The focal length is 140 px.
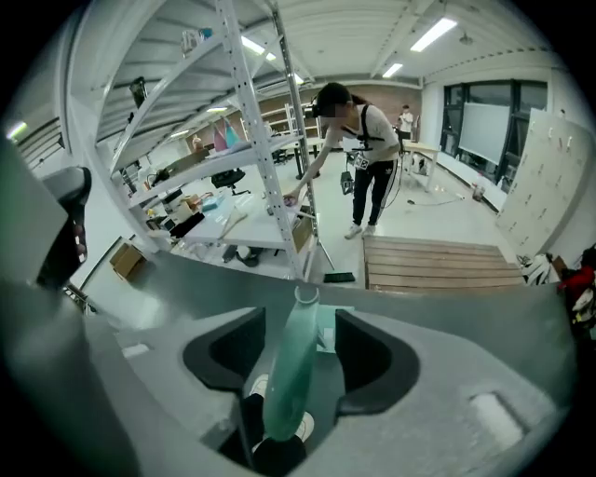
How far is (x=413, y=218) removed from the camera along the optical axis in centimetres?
152.0

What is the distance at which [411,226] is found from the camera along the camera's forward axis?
142.5 cm

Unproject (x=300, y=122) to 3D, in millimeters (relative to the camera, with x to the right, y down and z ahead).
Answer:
(10, -735, 731)

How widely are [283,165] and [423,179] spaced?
12.213 feet

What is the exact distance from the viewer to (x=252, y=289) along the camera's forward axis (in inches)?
33.21

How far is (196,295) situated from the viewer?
0.861 m

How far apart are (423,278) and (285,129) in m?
5.972

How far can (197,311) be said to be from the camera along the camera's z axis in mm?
764

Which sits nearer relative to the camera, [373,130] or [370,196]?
[373,130]

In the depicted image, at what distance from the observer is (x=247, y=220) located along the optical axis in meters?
0.902

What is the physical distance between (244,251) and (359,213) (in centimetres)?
120.6

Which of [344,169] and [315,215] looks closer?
[315,215]

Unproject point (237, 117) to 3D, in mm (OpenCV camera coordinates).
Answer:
(-2225, -4480, 3961)

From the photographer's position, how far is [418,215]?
1.535m

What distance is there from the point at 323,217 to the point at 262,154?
149.9cm

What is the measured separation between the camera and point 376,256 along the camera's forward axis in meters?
1.067

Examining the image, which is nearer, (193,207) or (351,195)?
(193,207)
